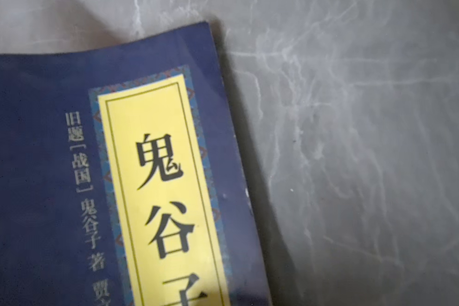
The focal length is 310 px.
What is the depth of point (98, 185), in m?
0.10
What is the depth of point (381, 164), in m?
0.09
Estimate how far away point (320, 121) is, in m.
0.10
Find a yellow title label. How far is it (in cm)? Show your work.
Location: (169, 232)
Edges: (124, 243), (214, 227)
Span in the image = sqrt((214 - 124)^2 + (243 - 227)^2) = 91 px
Physical span: about 3.0 cm
Depth = focal length * physical span / span in the image = 310 * 3.0 / 91 = 10.2 cm
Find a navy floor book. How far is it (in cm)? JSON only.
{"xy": [29, 207], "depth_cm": 9.6}
